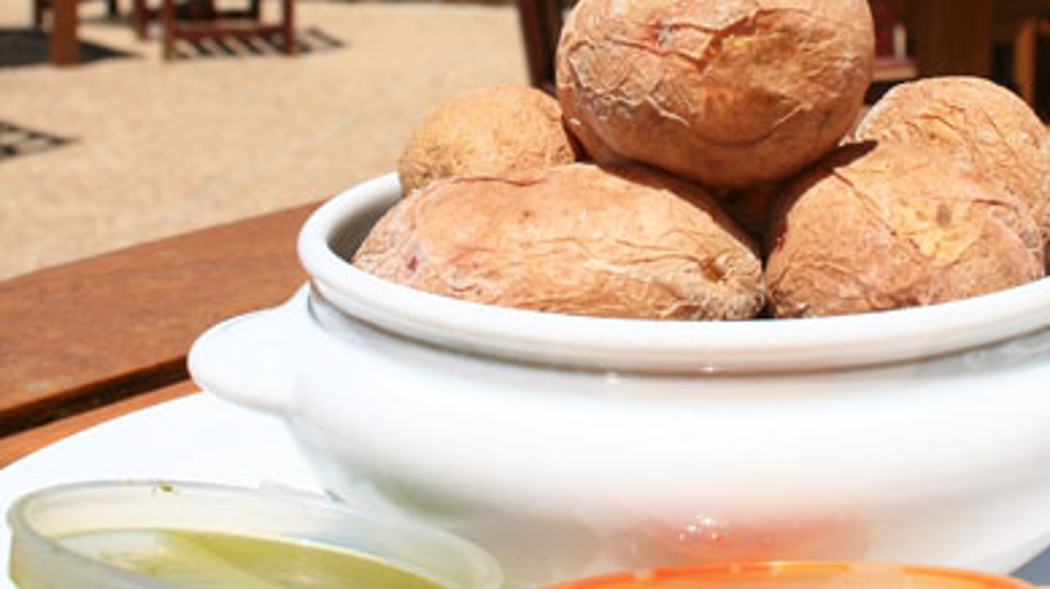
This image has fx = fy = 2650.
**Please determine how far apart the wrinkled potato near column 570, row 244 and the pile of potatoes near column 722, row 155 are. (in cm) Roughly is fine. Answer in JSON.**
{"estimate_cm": 4}

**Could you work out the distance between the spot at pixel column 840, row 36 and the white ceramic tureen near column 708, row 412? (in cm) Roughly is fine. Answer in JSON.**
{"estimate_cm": 9}

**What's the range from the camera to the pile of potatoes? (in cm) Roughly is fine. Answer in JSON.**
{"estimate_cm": 48}

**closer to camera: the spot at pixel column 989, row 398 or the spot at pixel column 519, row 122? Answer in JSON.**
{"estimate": "spot at pixel column 989, row 398"}

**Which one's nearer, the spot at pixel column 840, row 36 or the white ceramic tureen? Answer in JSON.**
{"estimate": "white ceramic tureen"}

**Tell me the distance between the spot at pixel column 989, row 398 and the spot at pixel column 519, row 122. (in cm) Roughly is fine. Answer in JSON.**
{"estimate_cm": 13}

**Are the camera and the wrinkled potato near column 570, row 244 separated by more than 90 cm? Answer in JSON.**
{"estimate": false}

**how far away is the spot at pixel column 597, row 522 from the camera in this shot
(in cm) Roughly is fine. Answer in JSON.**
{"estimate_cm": 43}

